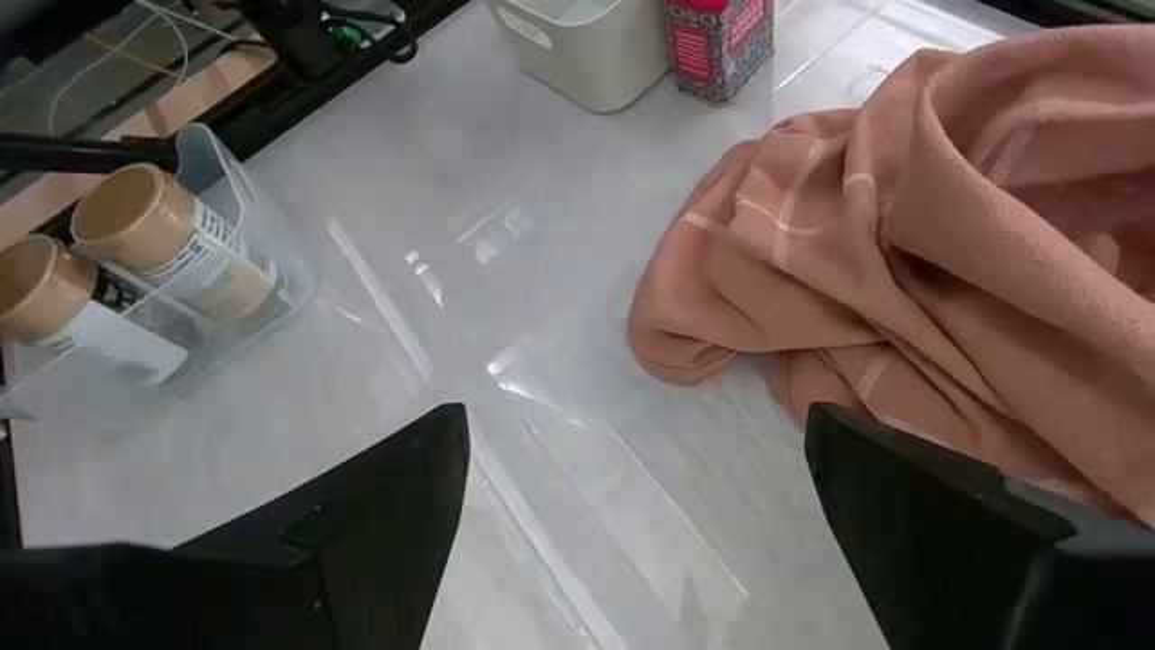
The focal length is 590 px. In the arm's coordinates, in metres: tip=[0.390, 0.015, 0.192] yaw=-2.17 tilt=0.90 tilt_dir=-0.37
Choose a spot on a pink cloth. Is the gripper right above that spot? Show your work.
Pink cloth: pixel (908, 244)
Where the gripper would land: (729, 561)
Offset right in the image ≈ 0.091 m
Offset up in the image ≈ 0.110 m
Image right, in the arm's axes = (cos(yaw), sin(yaw)) = (cos(-2.17), sin(-2.17)) = (-0.564, -0.826)
Image up, in the arm's axes = (-sin(yaw), cos(yaw)) = (0.826, -0.564)
Move = offset right × image right + offset up × image up = 0.091 × (-0.564, -0.826) + 0.110 × (0.826, -0.564) = (0.040, -0.137) m
Target = tip + move = (0.390, 0.015) + (0.040, -0.137) = (0.430, -0.122) m
Distance to move = √(0.040² + (-0.137)²) = 0.143 m
Lined up (within 0.02 m)? 0.143 ≥ 0.02, so no
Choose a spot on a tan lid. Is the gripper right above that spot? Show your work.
Tan lid: pixel (46, 273)
Where the gripper would land: (729, 561)
Offset right in the image ≈ -0.335 m
Offset up in the image ≈ 0.139 m
Image right, in the arm's axes = (cos(yaw), sin(yaw)) = (cos(-2.17), sin(-2.17)) = (-0.564, -0.826)
Image up, in the arm's axes = (-sin(yaw), cos(yaw)) = (0.826, -0.564)
Move = offset right × image right + offset up × image up = -0.335 × (-0.564, -0.826) + 0.139 × (0.826, -0.564) = (0.304, 0.198) m
Target = tip + move = (0.390, 0.015) + (0.304, 0.198) = (0.694, 0.213) m
Distance to move = √(0.304² + 0.198²) = 0.363 m
Lined up (within 0.02 m)? 0.363 ≥ 0.02, so no
